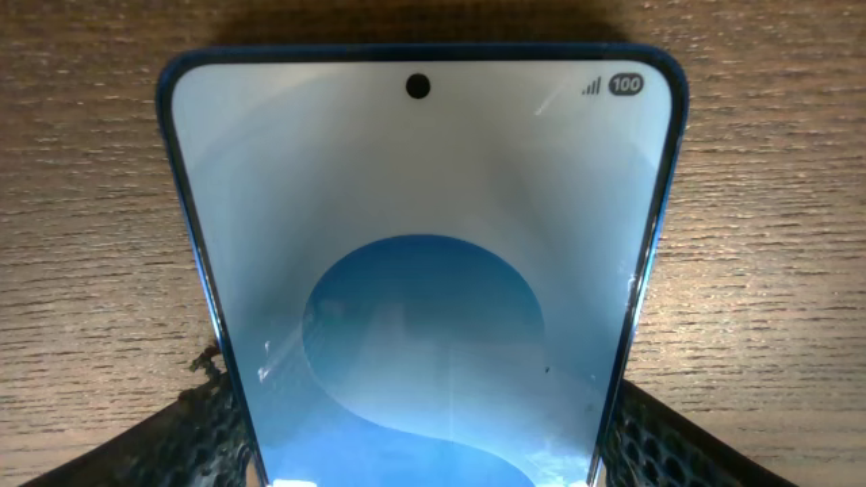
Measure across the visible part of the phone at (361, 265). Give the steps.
Actual span ≈ 7.5 cm
Opposite edges: (198, 265), (650, 265)
Apparent span = 650 - 198 = 452 px
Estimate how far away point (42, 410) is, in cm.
10.1
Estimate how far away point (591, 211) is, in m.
0.068
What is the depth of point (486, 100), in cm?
6.0
